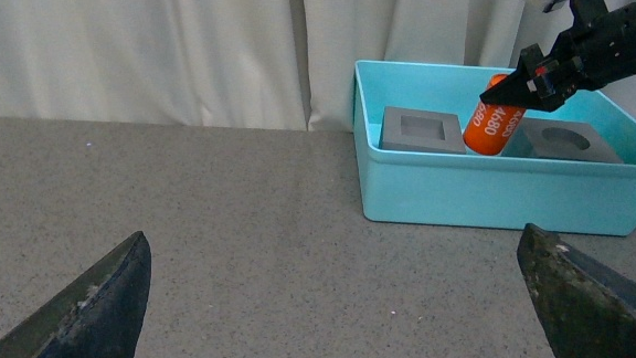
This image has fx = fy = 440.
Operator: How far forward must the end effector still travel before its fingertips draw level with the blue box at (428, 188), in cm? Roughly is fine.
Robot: About 31 cm, forward only.
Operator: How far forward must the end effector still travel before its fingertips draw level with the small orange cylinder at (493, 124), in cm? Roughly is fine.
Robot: About 36 cm, forward only.
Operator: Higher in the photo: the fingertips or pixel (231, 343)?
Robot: The fingertips are higher in the photo.
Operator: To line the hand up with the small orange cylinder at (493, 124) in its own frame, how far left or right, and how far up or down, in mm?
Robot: It's 218 mm to the right and 140 mm down in the gripper's frame.
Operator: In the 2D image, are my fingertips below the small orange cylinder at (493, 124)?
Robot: Yes.
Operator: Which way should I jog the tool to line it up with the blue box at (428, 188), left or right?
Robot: Confirmed: right.
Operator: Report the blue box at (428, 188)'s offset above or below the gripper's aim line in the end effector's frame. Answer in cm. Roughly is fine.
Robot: The up/down move of the end effector in its own frame that lines it up with the blue box at (428, 188) is 19 cm down.
